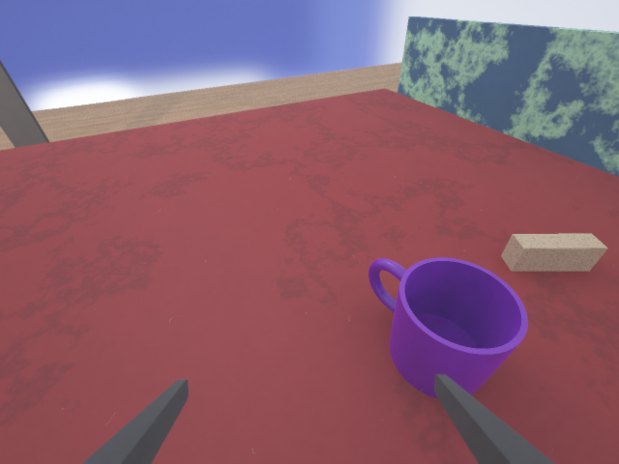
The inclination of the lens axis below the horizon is 39°.
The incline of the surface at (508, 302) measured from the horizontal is 89°.
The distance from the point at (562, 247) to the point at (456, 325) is 13.8 cm.
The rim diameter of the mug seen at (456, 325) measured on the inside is 7.2 cm.
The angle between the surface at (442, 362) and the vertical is 2°.
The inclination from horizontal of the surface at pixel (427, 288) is 88°.
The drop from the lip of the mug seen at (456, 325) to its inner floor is 6.5 cm.
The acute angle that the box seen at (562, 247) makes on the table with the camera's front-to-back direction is 87°.
